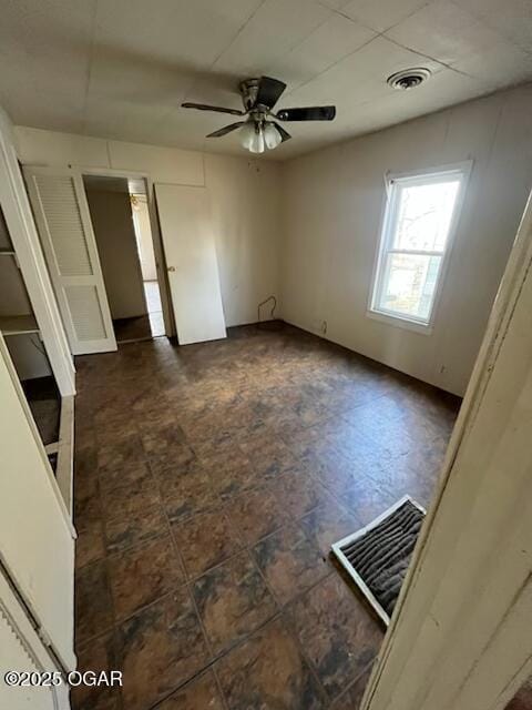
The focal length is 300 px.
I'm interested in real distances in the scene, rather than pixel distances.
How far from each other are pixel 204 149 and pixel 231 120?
3.79 feet

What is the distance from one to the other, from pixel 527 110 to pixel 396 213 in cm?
115

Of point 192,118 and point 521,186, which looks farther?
point 192,118

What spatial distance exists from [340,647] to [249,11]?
2.78m

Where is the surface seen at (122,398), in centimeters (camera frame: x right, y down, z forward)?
(-133, 41, 278)

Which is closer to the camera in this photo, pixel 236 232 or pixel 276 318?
pixel 236 232

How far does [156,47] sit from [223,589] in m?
2.80

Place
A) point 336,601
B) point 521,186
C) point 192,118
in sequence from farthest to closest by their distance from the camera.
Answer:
point 192,118 > point 521,186 > point 336,601

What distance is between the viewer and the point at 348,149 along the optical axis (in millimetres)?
3350

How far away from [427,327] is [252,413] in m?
1.91

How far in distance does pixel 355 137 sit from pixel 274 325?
104 inches

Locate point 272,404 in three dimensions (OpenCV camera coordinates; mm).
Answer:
(55, 446, 2709)

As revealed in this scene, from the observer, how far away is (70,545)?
4.58 feet

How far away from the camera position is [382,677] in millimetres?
651

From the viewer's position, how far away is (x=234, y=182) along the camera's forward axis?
417 cm

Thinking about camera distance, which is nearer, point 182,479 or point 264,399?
point 182,479

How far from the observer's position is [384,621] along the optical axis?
1.21 meters

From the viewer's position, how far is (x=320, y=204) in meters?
3.88

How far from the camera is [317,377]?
3.20 m

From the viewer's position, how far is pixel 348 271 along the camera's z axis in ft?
12.2

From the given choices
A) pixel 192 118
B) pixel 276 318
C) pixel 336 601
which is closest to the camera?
pixel 336 601

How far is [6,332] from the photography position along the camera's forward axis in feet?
8.11

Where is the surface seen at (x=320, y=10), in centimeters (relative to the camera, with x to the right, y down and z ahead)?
(26, -161, 140)
